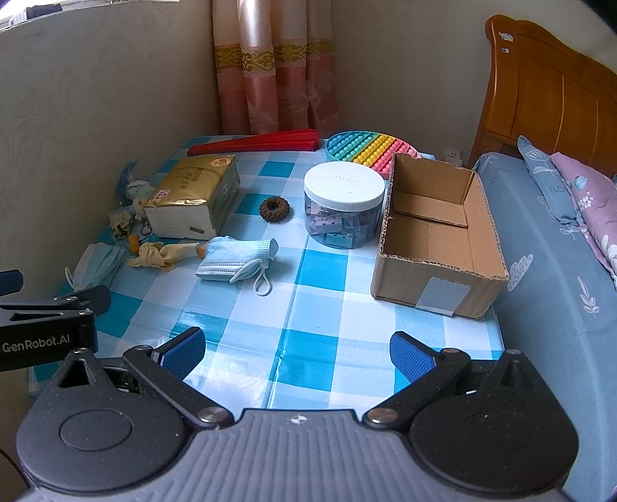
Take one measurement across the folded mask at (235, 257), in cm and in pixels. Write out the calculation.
Real size ≈ 7.5 cm
Edge pixels: (205, 249), (267, 267)
Size in the image = √((267 − 205)² + (267 − 249)²) = 65 px
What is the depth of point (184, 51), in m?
0.481
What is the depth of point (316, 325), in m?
0.280
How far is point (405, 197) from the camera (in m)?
0.422
